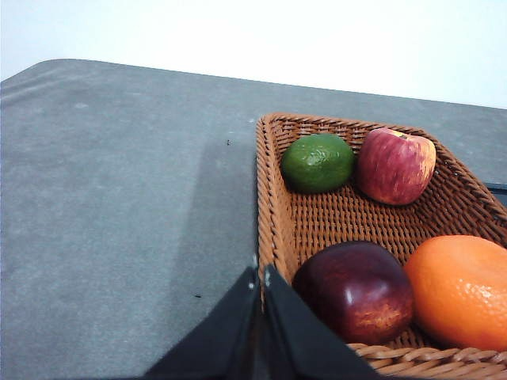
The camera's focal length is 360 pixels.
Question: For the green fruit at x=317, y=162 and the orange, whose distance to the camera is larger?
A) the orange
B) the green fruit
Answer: B)

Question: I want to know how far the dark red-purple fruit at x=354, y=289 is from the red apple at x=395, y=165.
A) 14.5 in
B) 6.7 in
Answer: B)

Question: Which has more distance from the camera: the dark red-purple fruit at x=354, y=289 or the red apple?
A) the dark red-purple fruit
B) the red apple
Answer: B)

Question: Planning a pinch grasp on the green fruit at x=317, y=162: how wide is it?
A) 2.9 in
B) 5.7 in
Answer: A)

